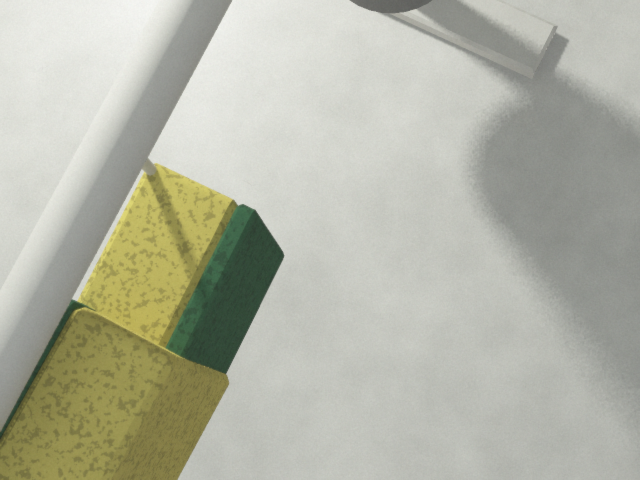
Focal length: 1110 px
> What's the distance between the surface at x=227, y=345 and the sponge located at x=185, y=268?
6.3 centimeters
> What's the distance between the surface at x=529, y=101 and the surface at x=509, y=67?
2.1 centimeters
> What's the distance between the surface at x=41, y=49 and the surface at x=501, y=180?
26.4 centimeters
> What's the distance between the surface at x=320, y=266 and the surface at x=485, y=7?
16.4 centimeters
> For this photo, is the surface at x=501, y=180 or the sponge located at x=185, y=268 closer to the camera?
The sponge located at x=185, y=268
